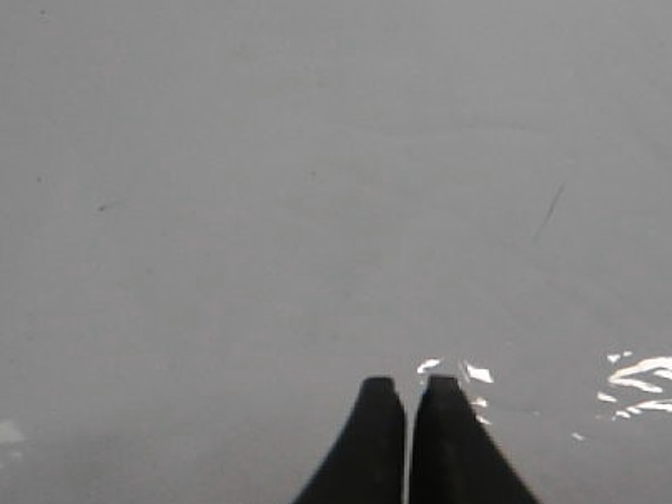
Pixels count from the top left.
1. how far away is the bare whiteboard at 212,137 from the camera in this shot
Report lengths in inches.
8.6
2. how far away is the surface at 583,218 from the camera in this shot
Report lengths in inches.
8.1
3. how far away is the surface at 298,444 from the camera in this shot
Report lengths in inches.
8.0
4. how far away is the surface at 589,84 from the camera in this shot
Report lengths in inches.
8.4
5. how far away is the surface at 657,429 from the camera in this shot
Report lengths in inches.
7.7
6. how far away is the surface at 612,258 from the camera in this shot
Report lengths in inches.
8.0
